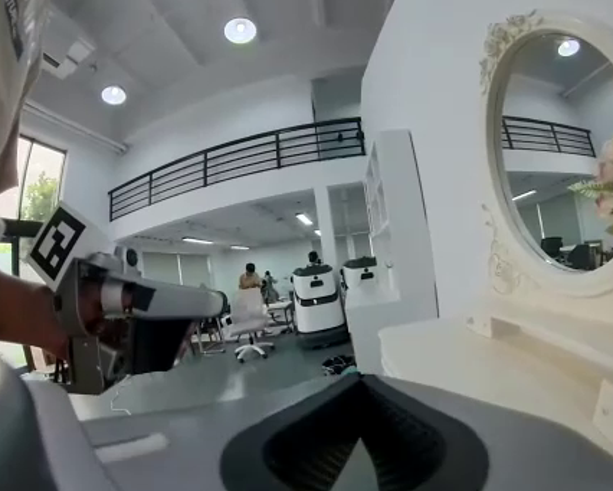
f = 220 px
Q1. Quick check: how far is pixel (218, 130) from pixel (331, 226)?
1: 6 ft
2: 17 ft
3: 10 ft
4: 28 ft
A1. 3

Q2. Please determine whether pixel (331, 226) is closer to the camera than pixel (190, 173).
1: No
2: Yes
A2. 2

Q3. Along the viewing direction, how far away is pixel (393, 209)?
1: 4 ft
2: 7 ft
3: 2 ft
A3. 1

